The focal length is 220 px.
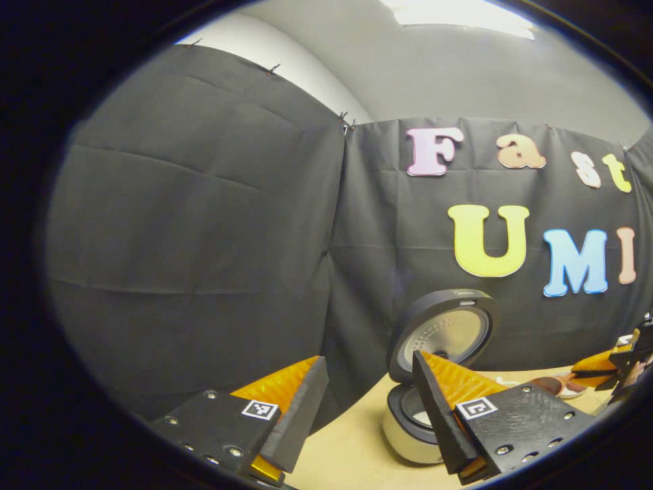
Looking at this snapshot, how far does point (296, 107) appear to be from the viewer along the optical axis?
0.90 m

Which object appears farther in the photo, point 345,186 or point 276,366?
point 345,186

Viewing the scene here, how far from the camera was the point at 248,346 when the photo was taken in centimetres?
63.9

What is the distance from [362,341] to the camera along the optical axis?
0.88 meters

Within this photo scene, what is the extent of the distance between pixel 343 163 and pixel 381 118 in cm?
217.7

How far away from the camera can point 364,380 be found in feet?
2.82

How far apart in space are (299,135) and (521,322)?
132.4 centimetres

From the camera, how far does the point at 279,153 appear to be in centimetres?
82.5

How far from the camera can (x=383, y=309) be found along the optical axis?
0.85 m

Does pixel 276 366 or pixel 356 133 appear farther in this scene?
pixel 356 133

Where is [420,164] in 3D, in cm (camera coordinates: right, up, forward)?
(44.1, 45.3, 91.8)

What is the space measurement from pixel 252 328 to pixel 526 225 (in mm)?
1115

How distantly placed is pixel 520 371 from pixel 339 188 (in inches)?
50.74

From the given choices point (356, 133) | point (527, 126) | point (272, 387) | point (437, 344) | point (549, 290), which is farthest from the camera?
point (356, 133)

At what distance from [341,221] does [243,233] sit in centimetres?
49.2

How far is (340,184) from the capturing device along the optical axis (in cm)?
110.4

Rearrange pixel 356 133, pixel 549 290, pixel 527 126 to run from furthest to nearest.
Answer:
pixel 356 133
pixel 527 126
pixel 549 290

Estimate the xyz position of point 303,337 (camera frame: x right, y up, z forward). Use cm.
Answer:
(-11.0, -43.4, 82.8)

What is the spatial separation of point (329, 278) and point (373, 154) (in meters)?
0.77

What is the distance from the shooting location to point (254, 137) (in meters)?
0.72

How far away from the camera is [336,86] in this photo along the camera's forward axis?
77.43 inches

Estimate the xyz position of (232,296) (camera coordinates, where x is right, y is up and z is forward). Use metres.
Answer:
(-0.309, -0.182, 0.637)
